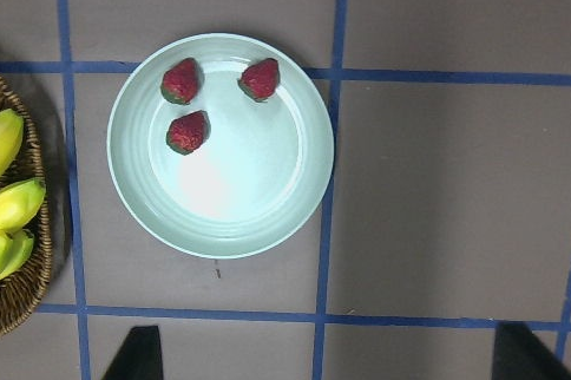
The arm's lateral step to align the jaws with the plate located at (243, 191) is 5.8 cm to the left.
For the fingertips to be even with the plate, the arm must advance 34.2 cm.
